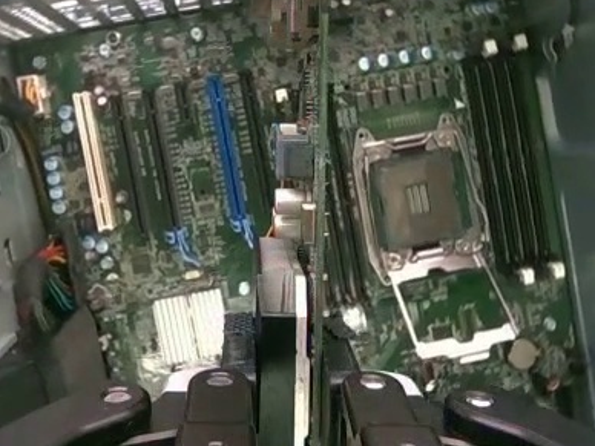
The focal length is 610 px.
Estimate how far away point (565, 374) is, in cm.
39.9
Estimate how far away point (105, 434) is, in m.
0.089
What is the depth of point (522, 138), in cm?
39.3
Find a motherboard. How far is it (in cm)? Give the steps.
Location: (187, 131)
Endpoints: (75, 225), (546, 161)
Size in pixels = √((546 − 75)² + (225 − 161)²) = 475 px
Actual size ≈ 30.7 cm
Distance = focal length × actual size ÷ size in pixels = 610 × 30.7 ÷ 475 = 39.4 cm
